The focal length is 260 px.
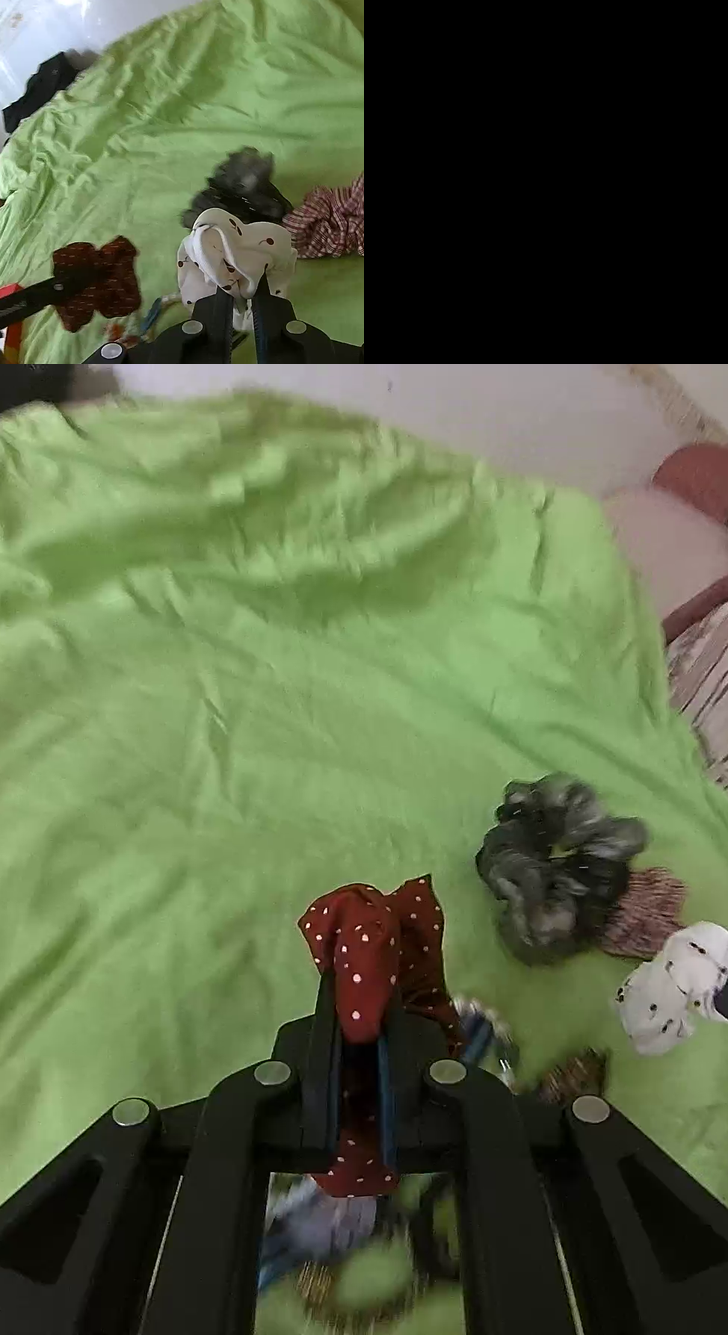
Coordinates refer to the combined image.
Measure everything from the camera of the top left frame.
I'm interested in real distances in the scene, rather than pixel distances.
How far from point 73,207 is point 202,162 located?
0.268 m

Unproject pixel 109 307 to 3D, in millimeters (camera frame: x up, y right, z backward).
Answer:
(-101, -66, -195)

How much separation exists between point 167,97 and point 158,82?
1.65 inches

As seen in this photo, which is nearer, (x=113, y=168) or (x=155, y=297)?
(x=155, y=297)

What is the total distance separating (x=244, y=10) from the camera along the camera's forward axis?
1.149 feet

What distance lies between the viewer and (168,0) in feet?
1.954

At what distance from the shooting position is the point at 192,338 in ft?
0.225

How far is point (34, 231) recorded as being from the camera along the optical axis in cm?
53.2

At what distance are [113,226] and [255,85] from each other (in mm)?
279

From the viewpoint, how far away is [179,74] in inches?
16.34

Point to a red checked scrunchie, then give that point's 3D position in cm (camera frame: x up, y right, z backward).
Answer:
(345,221), at (-2.7, 11.4, -15.6)

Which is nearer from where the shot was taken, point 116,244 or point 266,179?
point 266,179

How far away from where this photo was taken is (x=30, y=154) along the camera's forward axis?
65.5cm

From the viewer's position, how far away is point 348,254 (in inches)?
6.19

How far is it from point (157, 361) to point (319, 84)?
31.0cm

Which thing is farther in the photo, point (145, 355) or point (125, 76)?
point (125, 76)

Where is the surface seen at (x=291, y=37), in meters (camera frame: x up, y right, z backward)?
(0.198, 0.133, -0.286)

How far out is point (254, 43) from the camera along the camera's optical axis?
1.102ft
